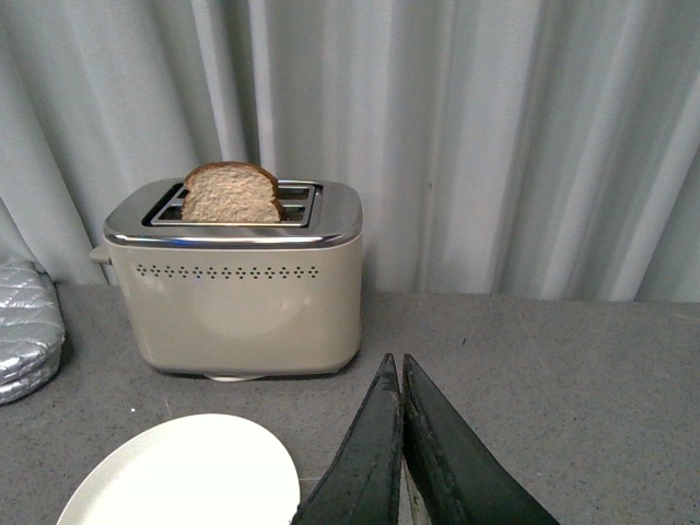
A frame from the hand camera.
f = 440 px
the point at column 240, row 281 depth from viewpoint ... 40.9 cm
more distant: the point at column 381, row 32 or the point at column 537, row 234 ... the point at column 537, row 234
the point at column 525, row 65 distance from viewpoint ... 48.3 cm
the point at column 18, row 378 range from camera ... 45.5 cm
